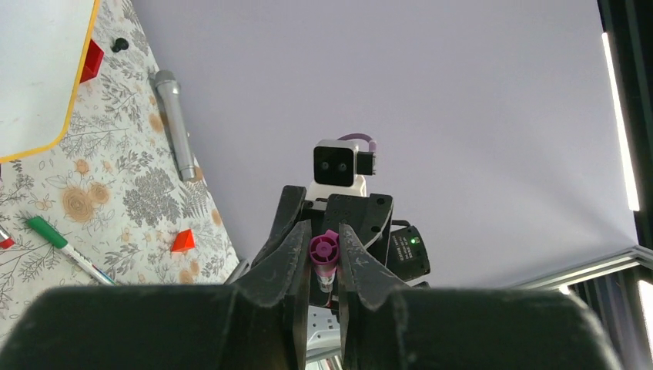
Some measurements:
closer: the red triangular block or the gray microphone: the red triangular block
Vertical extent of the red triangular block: 2.3 cm
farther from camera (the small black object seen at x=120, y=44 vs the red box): the small black object
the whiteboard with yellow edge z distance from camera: 24.8 cm
